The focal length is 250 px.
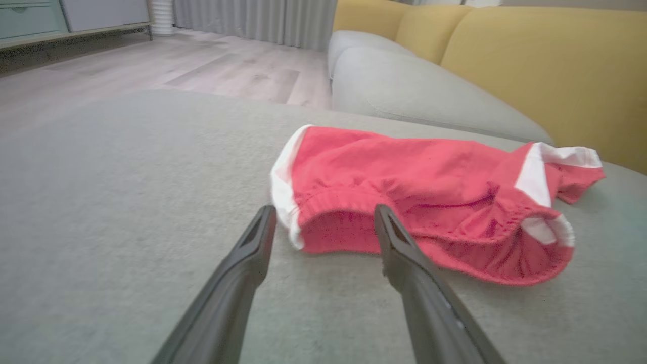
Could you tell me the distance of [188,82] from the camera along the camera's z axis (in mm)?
1488

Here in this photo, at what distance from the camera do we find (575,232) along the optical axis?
0.720ft

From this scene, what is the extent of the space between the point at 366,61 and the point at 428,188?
942 millimetres

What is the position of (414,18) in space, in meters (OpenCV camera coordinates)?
(0.727, -1.390, 1.935)

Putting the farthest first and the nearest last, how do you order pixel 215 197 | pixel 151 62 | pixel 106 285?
1. pixel 151 62
2. pixel 215 197
3. pixel 106 285

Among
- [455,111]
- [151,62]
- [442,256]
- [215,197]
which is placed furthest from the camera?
[151,62]

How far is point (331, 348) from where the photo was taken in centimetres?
12.6

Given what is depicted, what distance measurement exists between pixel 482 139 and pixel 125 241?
1.527 ft

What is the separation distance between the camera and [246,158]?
9.28 inches

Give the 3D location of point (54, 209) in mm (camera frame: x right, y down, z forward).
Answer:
(-186, 11, 162)

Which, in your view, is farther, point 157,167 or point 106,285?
point 157,167

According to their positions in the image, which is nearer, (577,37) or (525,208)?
(525,208)

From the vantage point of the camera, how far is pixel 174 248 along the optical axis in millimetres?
153

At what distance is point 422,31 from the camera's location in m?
1.741

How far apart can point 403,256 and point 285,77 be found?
2.098 metres

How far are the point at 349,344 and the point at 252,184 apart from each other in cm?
13.7

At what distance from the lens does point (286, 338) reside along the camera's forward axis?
0.416 feet

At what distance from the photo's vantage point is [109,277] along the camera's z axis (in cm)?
13.4

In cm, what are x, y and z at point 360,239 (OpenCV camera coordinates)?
(2.5, 3.1, 16.5)

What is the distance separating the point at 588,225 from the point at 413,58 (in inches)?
45.31

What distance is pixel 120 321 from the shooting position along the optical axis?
12.0 centimetres

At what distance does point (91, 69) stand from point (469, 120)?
203.1cm

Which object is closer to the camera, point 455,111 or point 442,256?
point 442,256
